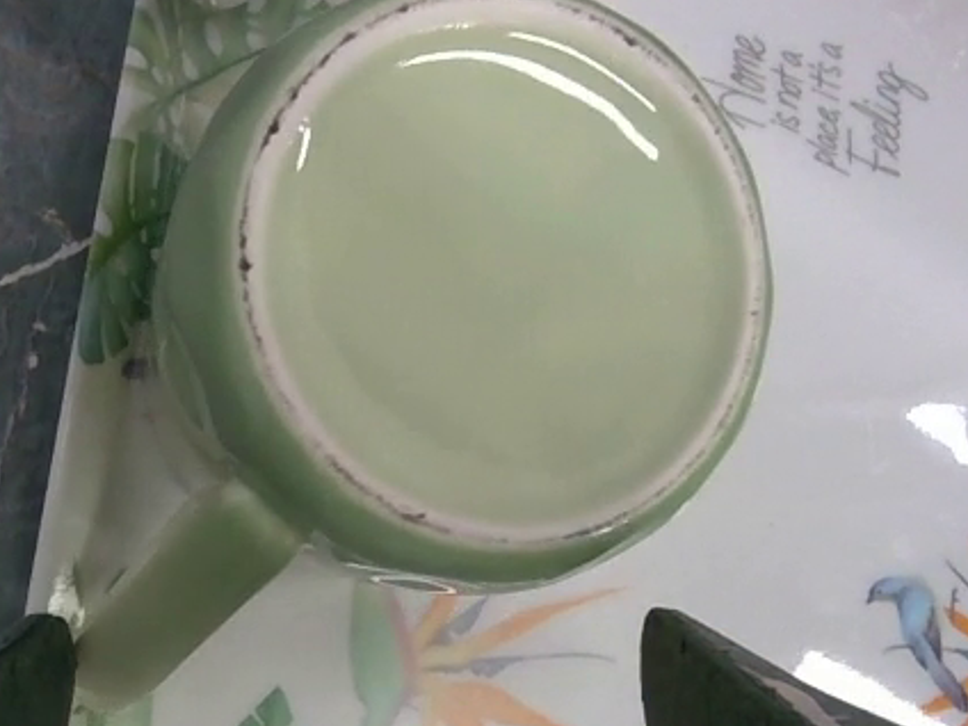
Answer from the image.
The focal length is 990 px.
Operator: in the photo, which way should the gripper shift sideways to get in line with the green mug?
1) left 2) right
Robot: 2) right
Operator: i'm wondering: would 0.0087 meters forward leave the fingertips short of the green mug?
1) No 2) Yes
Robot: 2) Yes
